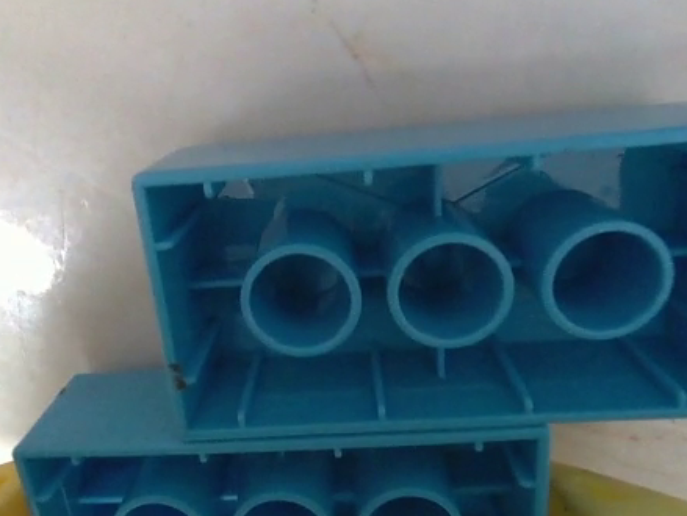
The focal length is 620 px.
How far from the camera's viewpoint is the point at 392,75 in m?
0.08

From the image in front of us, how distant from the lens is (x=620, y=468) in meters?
0.10

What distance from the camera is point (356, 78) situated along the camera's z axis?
3.19 inches

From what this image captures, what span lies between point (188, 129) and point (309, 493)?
0.05 m

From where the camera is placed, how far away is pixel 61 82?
0.263ft

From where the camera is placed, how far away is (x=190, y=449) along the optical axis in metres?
0.07

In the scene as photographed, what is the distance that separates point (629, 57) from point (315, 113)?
4.0 cm

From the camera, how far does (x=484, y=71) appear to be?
0.266ft

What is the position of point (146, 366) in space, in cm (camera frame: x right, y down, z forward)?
(-3.1, 1.7, 9.4)

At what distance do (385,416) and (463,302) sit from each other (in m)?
0.02

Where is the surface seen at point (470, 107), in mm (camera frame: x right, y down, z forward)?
(16, -20, 83)

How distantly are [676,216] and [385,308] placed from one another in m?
0.04

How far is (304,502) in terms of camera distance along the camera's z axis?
0.07 metres

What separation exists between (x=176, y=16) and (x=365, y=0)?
24 millimetres

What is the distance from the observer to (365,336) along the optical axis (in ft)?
0.27

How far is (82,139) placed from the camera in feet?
0.27

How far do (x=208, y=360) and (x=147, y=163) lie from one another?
0.095 feet

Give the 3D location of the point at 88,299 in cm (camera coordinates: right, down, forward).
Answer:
(-3.9, 0.6, 9.0)
